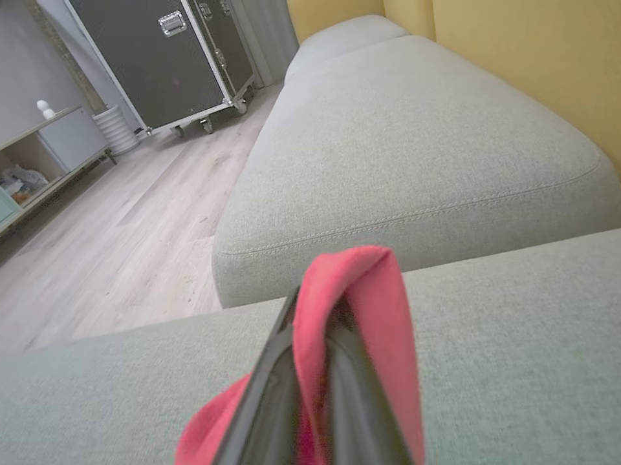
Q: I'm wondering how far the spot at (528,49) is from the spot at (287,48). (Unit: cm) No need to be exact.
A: My estimate is 283 centimeters.
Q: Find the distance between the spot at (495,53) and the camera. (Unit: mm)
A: The spot at (495,53) sits about 693 millimeters away.
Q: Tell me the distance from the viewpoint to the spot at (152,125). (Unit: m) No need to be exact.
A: 2.36 meters, roughly.
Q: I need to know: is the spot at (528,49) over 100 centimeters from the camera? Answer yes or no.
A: No.
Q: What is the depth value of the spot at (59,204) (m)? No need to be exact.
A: 2.26 meters, roughly.
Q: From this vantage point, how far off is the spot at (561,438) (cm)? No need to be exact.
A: The spot at (561,438) sits about 14 centimeters away.
